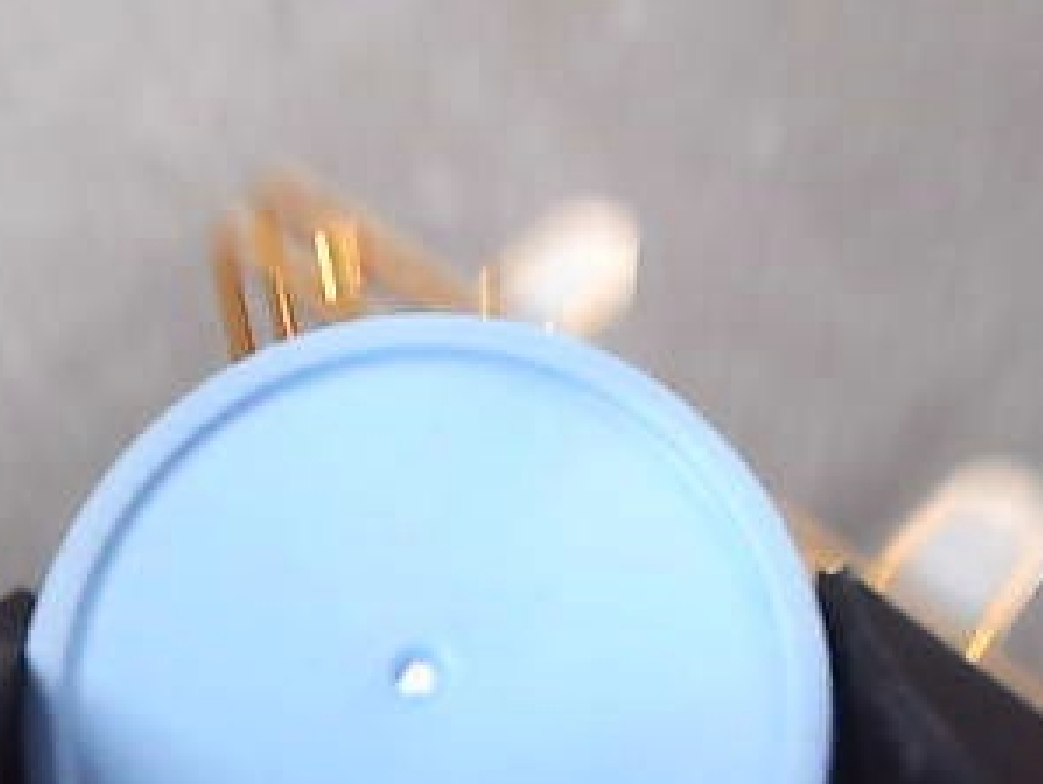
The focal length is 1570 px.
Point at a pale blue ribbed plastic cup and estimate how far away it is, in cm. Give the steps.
Location: (432, 687)
Edges: (29, 710), (827, 710)
Size in the image = 827 - 29 = 798 px
Real size ~ 5.4 cm
Depth = focal length * real size / size in the image = 1570 * 5.4 / 798 = 10.6 cm
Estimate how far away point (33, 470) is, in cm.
43.7
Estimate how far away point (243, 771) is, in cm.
10.6
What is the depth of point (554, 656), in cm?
10.8
